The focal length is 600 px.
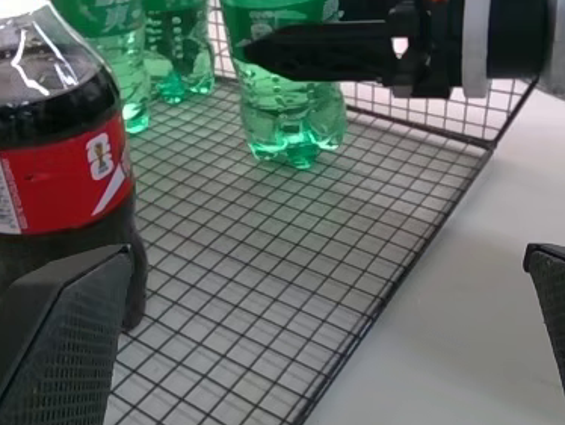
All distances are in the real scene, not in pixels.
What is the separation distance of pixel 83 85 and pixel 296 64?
129 millimetres

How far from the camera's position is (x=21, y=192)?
0.195m

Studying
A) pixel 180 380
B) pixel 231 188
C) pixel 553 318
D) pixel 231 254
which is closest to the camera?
pixel 553 318

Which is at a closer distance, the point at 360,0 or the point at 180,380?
the point at 180,380

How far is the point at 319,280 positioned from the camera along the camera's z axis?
27.9 cm

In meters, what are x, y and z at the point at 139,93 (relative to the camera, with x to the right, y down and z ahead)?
(-0.091, -0.076, 0.379)

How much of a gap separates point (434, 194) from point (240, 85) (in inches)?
4.94

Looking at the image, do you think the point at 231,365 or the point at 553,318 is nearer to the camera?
the point at 553,318

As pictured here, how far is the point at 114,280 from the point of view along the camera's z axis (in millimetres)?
96

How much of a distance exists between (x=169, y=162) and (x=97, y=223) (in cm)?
15.7

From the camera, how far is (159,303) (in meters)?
0.266

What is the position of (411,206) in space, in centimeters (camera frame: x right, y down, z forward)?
(7.0, -0.3, 32.7)

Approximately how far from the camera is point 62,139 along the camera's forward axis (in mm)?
192

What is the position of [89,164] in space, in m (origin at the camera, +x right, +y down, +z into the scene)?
(-0.065, -0.016, 0.201)

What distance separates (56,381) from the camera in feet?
0.234

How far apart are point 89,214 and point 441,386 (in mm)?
147

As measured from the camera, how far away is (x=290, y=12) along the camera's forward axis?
0.971ft

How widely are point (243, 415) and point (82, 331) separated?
0.152 metres

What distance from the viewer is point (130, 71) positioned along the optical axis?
1.193ft

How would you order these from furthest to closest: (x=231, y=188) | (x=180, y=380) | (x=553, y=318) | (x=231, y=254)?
(x=231, y=188) → (x=231, y=254) → (x=180, y=380) → (x=553, y=318)

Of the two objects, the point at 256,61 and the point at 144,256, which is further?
the point at 256,61

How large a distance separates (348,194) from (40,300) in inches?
10.72

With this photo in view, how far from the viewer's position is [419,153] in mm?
373
